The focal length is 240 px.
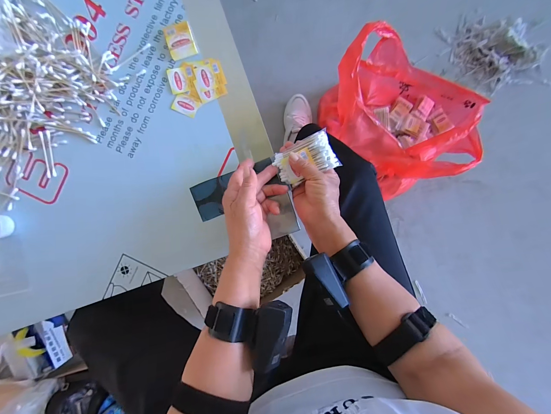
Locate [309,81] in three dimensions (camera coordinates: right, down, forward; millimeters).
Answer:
(119, -443, 840)

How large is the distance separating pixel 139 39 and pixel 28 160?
0.265 metres

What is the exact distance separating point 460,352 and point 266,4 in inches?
41.46

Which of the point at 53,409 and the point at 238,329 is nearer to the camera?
the point at 238,329

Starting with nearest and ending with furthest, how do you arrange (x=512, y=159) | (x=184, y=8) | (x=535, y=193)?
(x=184, y=8) < (x=535, y=193) < (x=512, y=159)

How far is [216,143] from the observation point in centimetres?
38.3

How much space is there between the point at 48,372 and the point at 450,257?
1.403 meters

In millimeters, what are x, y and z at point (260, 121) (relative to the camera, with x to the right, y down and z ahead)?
(-25, -137, 381)

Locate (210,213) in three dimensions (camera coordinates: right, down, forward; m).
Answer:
(-0.106, 0.010, 0.386)

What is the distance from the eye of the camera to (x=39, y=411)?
0.700m

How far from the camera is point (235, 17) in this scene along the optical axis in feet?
2.665

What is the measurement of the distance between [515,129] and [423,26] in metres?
0.627

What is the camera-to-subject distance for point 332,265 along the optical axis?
29.8 centimetres

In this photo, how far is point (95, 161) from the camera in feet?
1.246

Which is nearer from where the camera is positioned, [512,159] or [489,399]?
[489,399]

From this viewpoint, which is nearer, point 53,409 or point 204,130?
point 204,130

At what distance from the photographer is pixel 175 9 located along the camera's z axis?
37.6 cm

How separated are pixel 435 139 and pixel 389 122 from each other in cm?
13.5

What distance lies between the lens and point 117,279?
0.390 meters

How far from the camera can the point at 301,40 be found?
834 millimetres

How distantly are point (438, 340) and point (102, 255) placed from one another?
0.481 metres

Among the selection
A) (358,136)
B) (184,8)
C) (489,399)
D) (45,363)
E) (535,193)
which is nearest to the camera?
(489,399)

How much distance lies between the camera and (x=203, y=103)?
0.380 meters
